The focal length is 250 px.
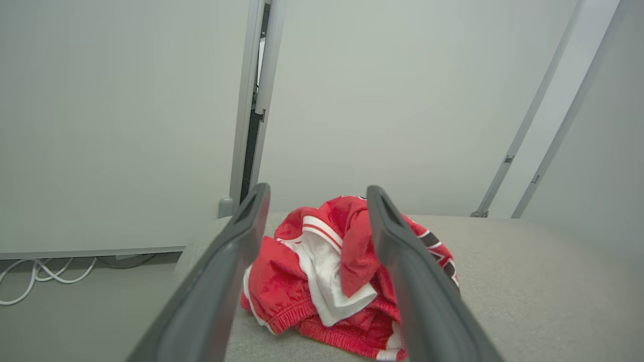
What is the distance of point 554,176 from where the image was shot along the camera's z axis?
0.901 metres

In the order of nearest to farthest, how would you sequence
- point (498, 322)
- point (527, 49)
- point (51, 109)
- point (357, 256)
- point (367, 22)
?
point (357, 256) < point (498, 322) < point (51, 109) < point (367, 22) < point (527, 49)

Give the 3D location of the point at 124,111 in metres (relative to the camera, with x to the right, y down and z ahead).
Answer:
(-0.426, -0.148, 0.525)

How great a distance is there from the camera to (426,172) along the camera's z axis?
3.159 feet

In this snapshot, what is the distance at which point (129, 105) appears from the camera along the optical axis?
524 mm

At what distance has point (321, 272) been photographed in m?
0.231

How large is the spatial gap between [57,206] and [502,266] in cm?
95.7

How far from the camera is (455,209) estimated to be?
1153 mm

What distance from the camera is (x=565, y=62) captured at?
865mm

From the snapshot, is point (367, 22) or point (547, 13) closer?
point (367, 22)

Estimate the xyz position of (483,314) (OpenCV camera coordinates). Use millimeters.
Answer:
(214, 177, 315)

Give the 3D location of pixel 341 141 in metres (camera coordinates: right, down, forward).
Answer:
(0.067, -0.117, 0.761)

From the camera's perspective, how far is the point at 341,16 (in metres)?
0.604

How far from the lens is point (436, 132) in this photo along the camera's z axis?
894 mm

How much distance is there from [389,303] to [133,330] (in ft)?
2.066

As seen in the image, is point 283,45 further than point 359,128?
No

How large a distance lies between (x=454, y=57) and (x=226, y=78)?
69.7 cm

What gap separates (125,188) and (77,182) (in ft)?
0.315

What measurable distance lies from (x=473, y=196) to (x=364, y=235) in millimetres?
1184

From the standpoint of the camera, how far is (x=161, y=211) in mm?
648

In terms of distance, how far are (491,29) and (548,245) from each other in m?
0.683

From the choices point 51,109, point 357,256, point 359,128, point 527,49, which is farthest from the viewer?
point 527,49
